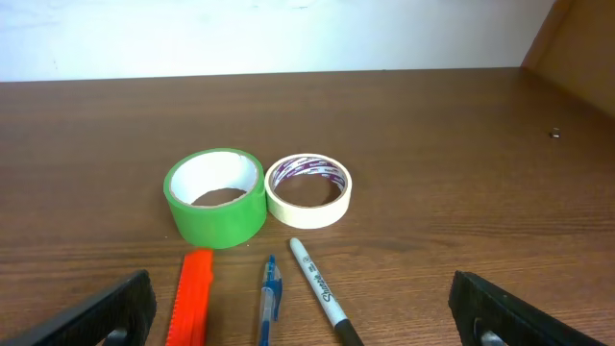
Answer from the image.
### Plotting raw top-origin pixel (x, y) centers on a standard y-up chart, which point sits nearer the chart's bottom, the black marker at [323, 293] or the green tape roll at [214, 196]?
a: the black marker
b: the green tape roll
b

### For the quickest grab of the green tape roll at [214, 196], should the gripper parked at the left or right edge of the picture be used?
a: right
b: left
b

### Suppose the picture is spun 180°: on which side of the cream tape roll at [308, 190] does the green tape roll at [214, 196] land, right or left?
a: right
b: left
a

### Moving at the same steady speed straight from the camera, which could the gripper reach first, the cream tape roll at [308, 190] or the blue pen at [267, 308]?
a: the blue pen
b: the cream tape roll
a

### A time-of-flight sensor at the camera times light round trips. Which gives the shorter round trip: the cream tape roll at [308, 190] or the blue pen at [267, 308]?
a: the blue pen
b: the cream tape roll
a

